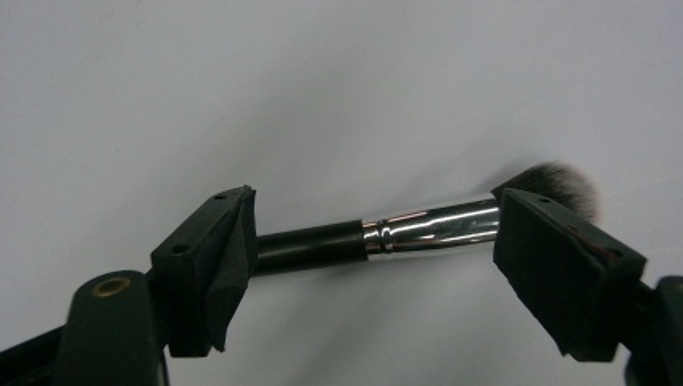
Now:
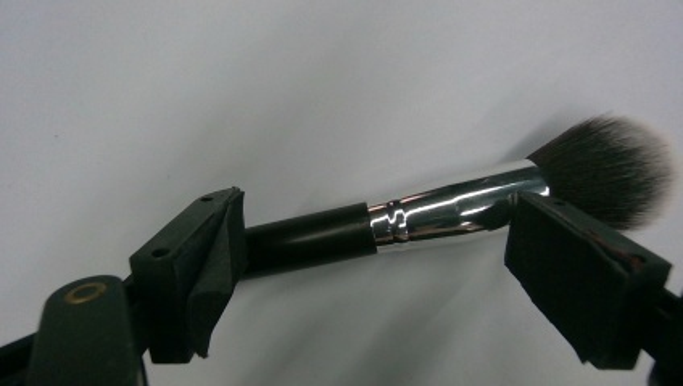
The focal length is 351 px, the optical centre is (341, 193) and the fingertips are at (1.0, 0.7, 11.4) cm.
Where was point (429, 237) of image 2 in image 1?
[410, 249]
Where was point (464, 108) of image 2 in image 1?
[445, 146]
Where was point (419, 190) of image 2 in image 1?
[404, 212]
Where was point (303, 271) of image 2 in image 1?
[306, 272]
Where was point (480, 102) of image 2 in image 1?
[458, 142]
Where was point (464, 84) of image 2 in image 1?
[445, 126]
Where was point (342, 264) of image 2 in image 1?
[339, 269]
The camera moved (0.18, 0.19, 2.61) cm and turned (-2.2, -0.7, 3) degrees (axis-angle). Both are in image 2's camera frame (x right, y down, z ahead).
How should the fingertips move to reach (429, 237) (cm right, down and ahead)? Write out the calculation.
In image 1: (410, 249)
Lens distortion: small
Corrected for the turn = (410, 249) rotated by (2.2, 0.7, -3) degrees = (417, 232)
Disparity in x = 417 − 429 = -12 px
Pixels from centre = 417 − 341 = 76 px
Depth = (focal length × move right − pixels from centre × move ahead) / disparity = (351 × 0.18 − 76 × 2.61) / (-12) = (63.18 − 198.36) / (-12) = -135.18 / (-12) = 11.3 cm
Right of the camera = (x − centre x) × depth / focal length = (429 − 341) × 11.3 / 351 = 2.8 cm
Down from the camera = (y − centre y) × depth / focal length = (237 − 193) × 11.3 / 351 = 1.4 cm
From the fingertips = (right, down, depth) − fingertips = (2.8, 1.4, 11.3) − (1.0, 0.7, 11.4) = (1.8, 0.7, -0.1) cm
Would closing now pinch that exact spot? yes
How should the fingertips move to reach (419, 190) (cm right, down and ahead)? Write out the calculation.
In image 1: (404, 212)
Lens distortion: small
Corrected for the turn = (404, 212) rotated by (2.2, 0.7, -3) degrees = (409, 195)
Disparity in x = 409 − 419 = -10 px
Pixels from centre = 409 − 341 = 68 px
Depth = (focal length × move right − pixels from centre × move ahead) / disparity = (351 × 0.18 − 68 × 2.61) / (-10) = (63.18 − 177.48) / (-10) = -114.3 / (-10) = 11.4 cm
Right of the camera = (x − centre x) × depth / focal length = (419 − 341) × 11.4 / 351 = 2.5 cm
Down from the camera = (y − centre y) × depth / focal length = (190 − 193) × 11.4 / 351 = -0.1 cm
From the fingertips = (right, down, depth) − fingertips = (2.5, -0.1, 11.4) − (1.0, 0.7, 11.4) = (1.5, -0.8, 0.0) cm
Would closing now pinch that exact spot? yes
